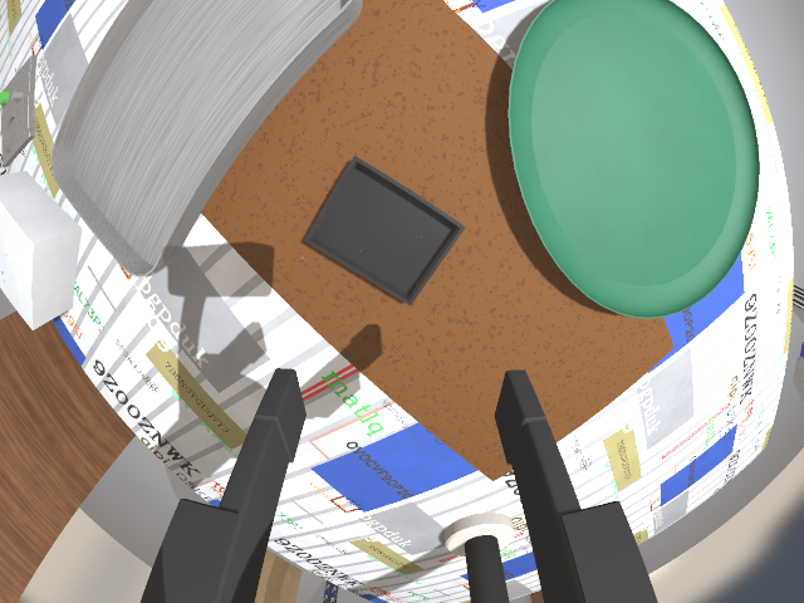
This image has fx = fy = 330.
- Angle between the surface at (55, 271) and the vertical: 0°
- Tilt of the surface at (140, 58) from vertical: 90°
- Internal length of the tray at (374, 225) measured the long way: 8 centimetres
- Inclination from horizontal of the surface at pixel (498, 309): 0°
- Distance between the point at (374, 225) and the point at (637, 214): 20 centimetres
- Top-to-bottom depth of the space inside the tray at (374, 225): 1 centimetre
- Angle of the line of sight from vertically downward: 21°
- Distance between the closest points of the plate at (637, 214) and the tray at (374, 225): 4 centimetres
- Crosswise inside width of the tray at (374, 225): 6 centimetres
